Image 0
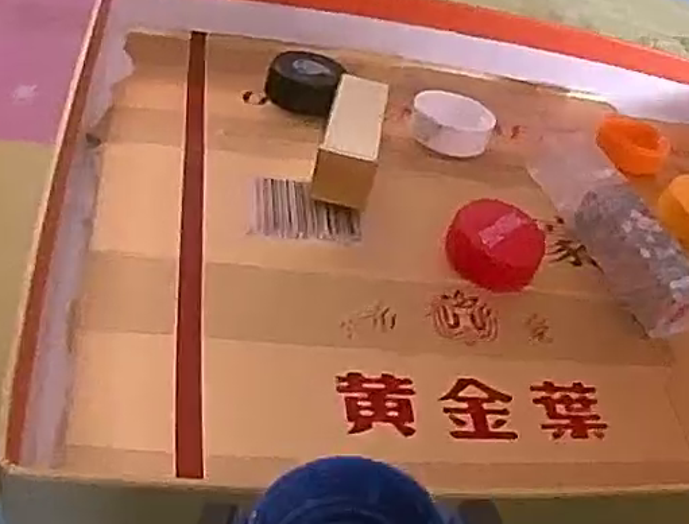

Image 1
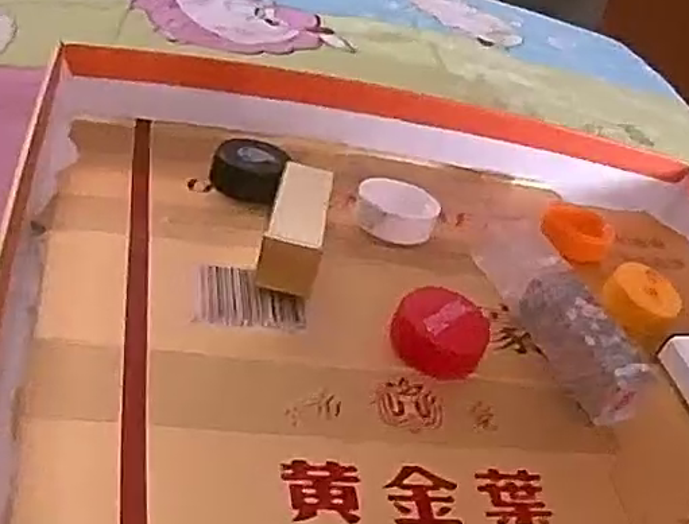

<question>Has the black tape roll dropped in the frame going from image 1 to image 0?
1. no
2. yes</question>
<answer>1</answer>
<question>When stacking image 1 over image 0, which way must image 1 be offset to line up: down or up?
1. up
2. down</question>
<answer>1</answer>
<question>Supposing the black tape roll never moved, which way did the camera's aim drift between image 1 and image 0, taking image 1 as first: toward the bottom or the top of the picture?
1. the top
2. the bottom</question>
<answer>2</answer>
